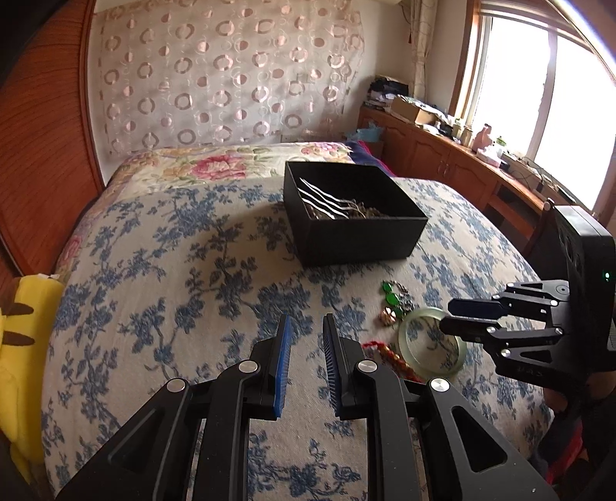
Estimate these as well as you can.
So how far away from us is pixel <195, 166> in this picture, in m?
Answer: Around 1.011 meters
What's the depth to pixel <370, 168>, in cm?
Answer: Around 29.7 centimeters
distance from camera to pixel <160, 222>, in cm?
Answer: Around 25.4 centimeters
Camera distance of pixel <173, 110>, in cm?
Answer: Around 138.9 centimeters
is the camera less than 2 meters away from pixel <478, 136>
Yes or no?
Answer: Yes
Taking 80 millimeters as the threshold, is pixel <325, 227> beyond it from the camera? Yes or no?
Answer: Yes
